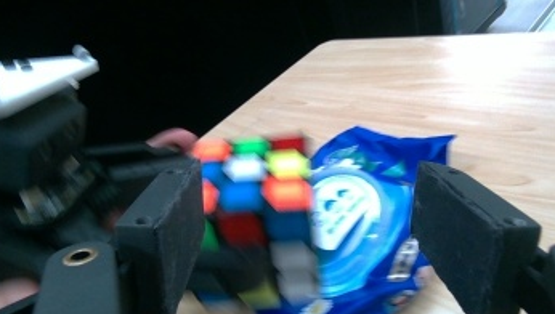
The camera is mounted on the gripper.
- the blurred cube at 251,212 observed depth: 13 centimeters.
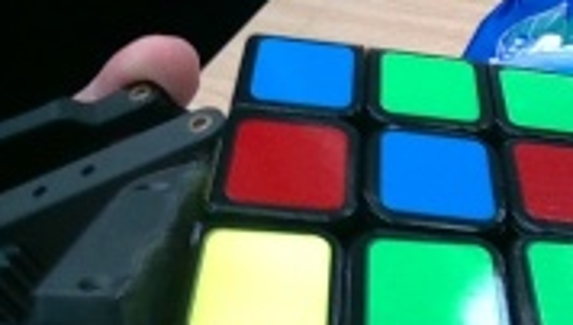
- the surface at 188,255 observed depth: 9 centimeters.
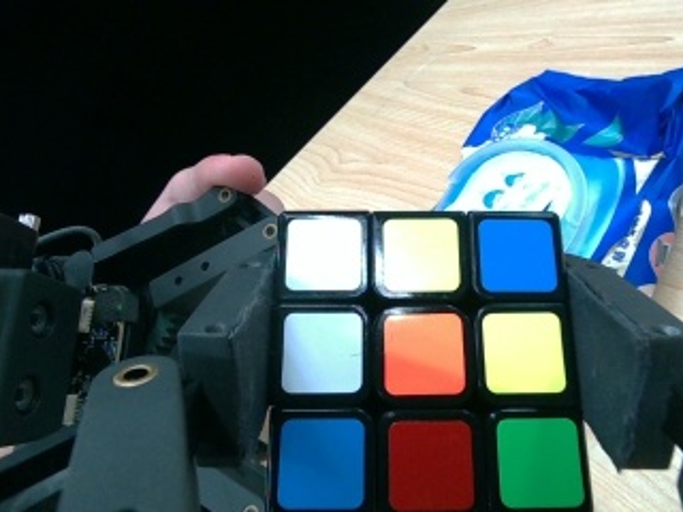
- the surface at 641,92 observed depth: 21 centimeters.
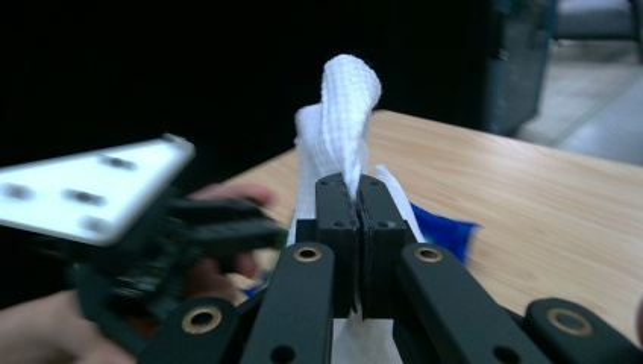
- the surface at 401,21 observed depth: 134 centimeters.
